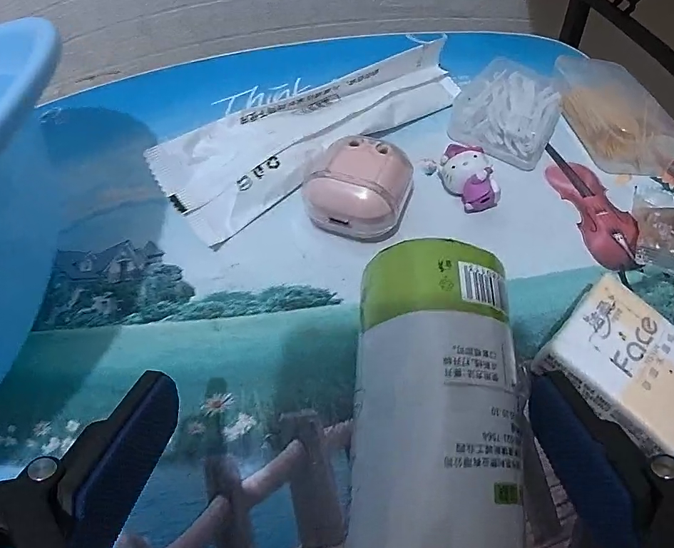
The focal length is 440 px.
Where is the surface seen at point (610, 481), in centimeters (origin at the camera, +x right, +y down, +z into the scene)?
(5.0, 3.9, 6.3)

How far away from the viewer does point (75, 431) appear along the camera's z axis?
0.137 metres

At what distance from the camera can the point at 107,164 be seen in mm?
227

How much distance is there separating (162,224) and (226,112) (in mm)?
94

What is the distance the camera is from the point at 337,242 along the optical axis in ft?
0.614

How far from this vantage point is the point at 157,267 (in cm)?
18.1

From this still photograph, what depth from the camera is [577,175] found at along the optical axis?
212 mm

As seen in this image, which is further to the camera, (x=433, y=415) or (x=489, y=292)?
(x=489, y=292)

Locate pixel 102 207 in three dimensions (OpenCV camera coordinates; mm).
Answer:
(-124, -33, 205)

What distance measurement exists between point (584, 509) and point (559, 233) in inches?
5.72

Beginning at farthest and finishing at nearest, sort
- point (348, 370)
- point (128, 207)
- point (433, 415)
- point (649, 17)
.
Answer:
point (649, 17) > point (128, 207) > point (348, 370) > point (433, 415)

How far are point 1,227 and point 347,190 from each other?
0.131 meters

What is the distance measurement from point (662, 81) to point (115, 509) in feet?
4.357

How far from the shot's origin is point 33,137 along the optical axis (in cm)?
14.2

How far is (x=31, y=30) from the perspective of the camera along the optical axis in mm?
140

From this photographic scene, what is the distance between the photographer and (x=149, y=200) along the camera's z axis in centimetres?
20.6

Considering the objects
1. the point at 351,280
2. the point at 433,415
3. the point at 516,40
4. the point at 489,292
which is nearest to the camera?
the point at 433,415

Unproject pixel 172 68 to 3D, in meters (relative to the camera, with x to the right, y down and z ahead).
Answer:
(-0.127, -0.155, 0.292)

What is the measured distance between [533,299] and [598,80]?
0.571 feet

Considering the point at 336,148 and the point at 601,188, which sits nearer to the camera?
the point at 336,148

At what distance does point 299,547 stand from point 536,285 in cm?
13.6

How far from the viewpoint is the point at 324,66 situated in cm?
28.0

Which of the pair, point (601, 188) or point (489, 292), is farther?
point (601, 188)
